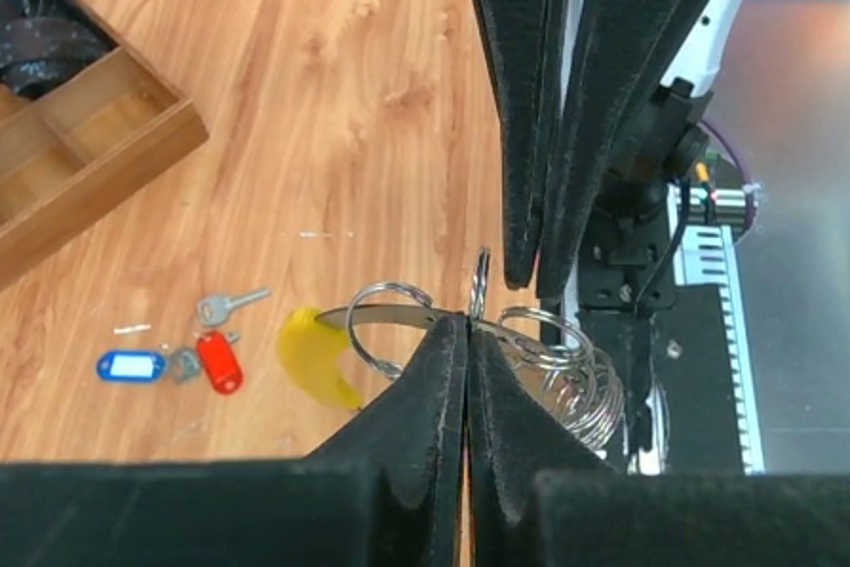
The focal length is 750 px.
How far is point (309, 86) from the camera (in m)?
0.643
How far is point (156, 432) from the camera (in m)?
0.499
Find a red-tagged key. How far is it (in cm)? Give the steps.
Pixel: (221, 366)
Endpoints: (205, 333), (234, 391)
Span in the image = sqrt((234 - 205)**2 + (391 - 333)**2) = 65 px
Actual span ~ 4.7 cm
Depth = focal length * actual span / span in the image = 750 * 4.7 / 65 = 54.2 cm
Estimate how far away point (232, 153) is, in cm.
60.9
